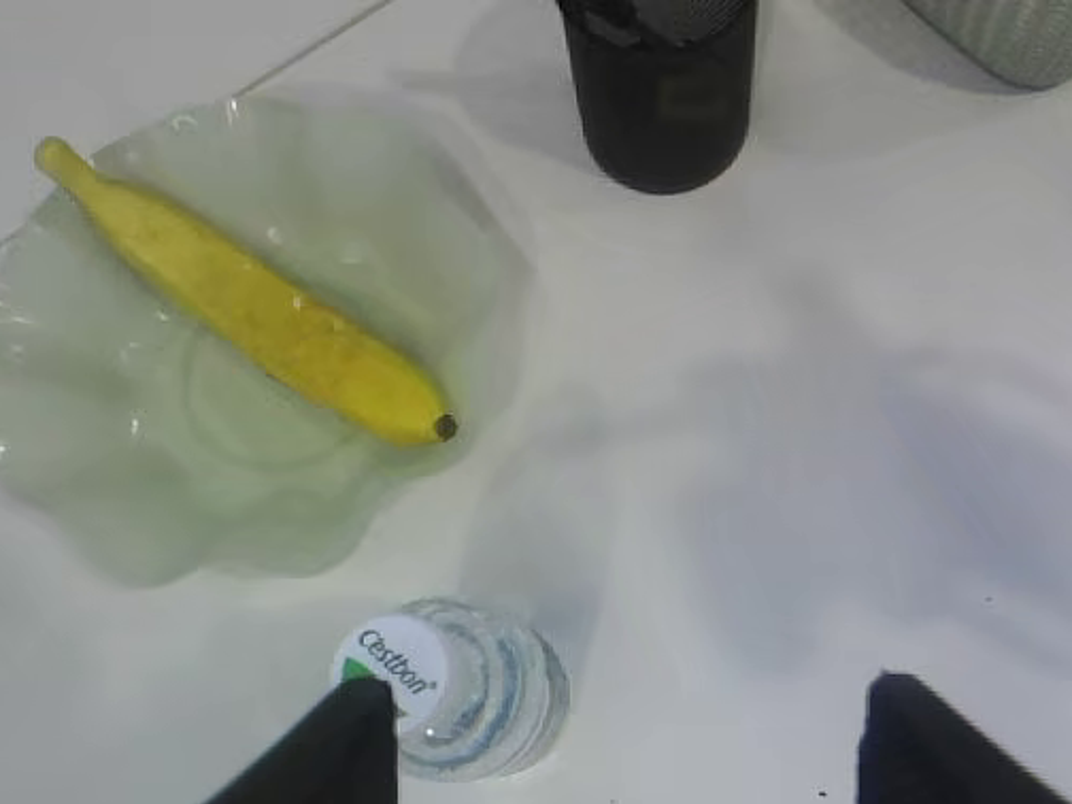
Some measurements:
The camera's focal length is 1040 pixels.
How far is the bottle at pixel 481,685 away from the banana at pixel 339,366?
roughly 185 mm
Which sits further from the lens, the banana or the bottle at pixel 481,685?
the banana
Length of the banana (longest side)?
roughly 211 mm
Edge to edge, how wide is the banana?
roughly 35 mm
